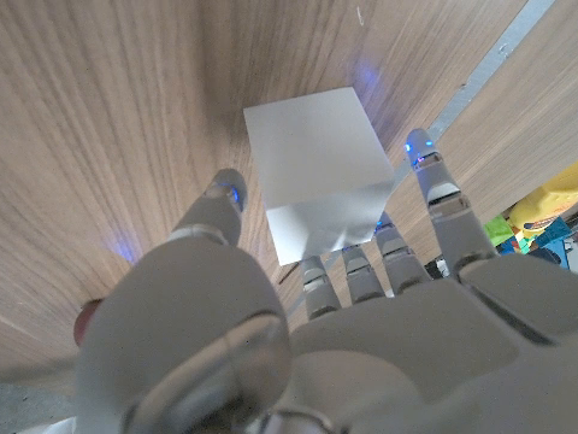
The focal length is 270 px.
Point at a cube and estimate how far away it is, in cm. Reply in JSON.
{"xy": [319, 170], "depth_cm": 13.4}
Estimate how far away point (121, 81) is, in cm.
12.4
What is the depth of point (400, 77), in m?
0.16
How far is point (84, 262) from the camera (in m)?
0.23
